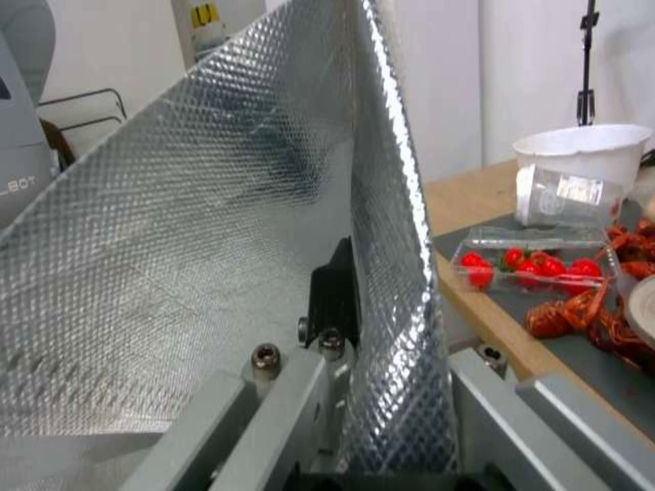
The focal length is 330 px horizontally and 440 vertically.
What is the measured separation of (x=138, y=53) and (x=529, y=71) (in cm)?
254.4

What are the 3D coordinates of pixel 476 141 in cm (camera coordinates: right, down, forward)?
(61.2, -32.9, 137.3)

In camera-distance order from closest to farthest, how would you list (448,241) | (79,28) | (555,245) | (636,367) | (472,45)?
(636,367) < (555,245) < (448,241) < (472,45) < (79,28)

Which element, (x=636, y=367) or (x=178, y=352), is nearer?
(x=178, y=352)

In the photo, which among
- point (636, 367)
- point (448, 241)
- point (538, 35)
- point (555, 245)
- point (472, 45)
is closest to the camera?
point (636, 367)

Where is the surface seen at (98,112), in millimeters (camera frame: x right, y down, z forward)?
(-1728, -752, 2430)

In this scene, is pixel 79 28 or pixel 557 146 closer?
pixel 557 146

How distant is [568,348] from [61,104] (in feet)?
10.213

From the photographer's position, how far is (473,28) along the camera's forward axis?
49.54 inches

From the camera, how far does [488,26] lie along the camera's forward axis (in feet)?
4.095

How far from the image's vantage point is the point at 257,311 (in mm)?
169

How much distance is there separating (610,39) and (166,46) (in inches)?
103.68

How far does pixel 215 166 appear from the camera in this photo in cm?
14.5

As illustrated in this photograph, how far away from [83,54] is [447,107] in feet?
8.322

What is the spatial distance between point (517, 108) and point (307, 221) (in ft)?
4.168

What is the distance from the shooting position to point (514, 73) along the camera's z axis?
3.817 ft

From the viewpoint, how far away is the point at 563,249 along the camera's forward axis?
0.475 meters

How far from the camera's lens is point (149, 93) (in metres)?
2.468

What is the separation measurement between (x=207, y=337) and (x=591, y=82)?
3.699ft

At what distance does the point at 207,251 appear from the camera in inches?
6.21

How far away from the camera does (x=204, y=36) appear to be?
3.111 m

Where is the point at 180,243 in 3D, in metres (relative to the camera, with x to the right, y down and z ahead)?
(-0.068, -0.001, 0.150)
